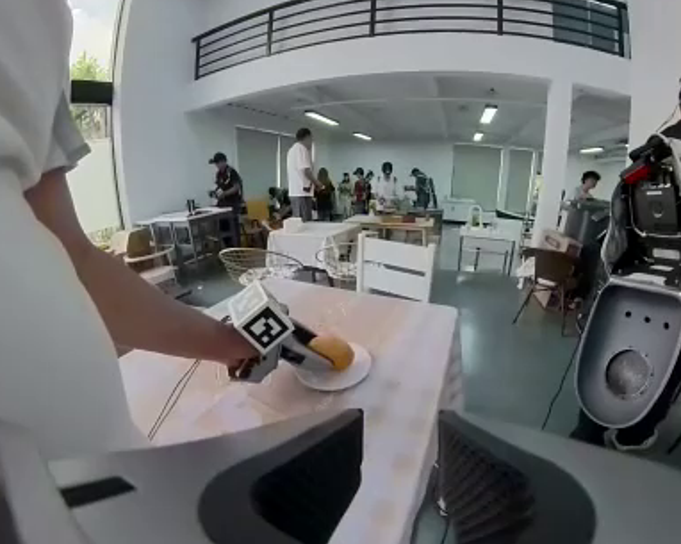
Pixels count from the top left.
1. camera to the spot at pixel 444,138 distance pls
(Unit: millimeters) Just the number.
4748
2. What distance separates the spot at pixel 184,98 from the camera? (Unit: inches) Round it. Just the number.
161
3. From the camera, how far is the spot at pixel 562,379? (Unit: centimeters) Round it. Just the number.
125
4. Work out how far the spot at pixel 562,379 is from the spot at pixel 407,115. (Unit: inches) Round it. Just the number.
208
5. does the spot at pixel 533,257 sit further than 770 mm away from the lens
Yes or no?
yes
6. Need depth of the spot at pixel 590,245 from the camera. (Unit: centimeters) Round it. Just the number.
166
